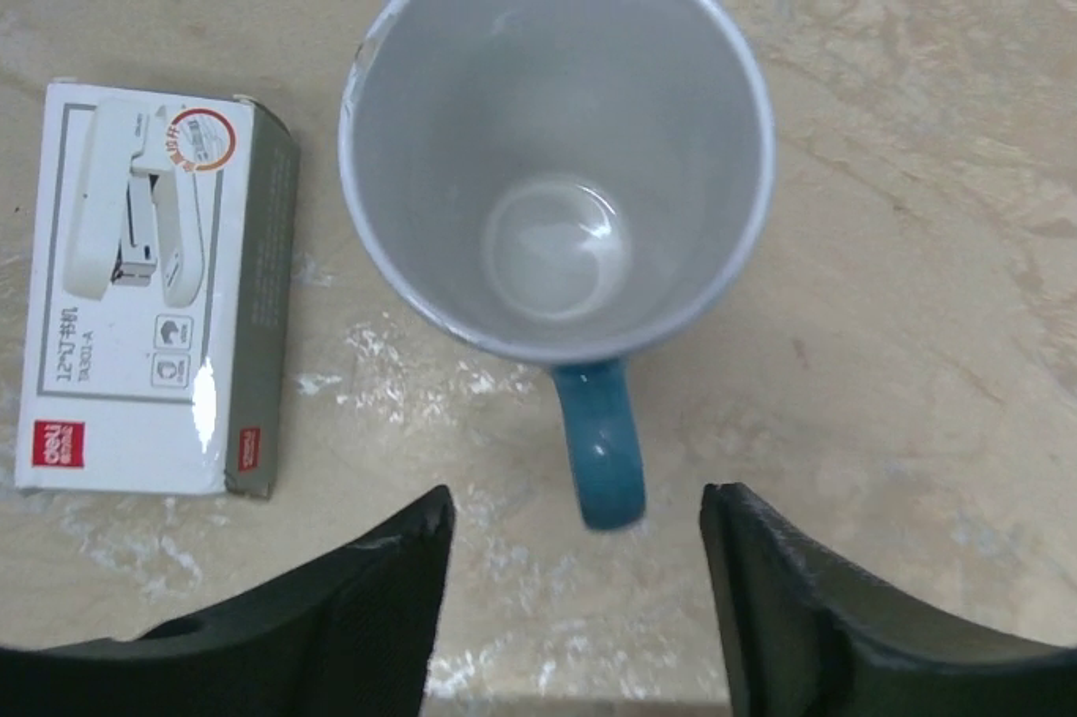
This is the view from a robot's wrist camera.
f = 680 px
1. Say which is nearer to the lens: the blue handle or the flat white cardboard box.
The blue handle.
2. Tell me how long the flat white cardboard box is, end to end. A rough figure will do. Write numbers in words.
Eleven centimetres.
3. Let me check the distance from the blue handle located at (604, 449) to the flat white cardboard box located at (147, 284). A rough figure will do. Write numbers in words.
Fourteen centimetres.
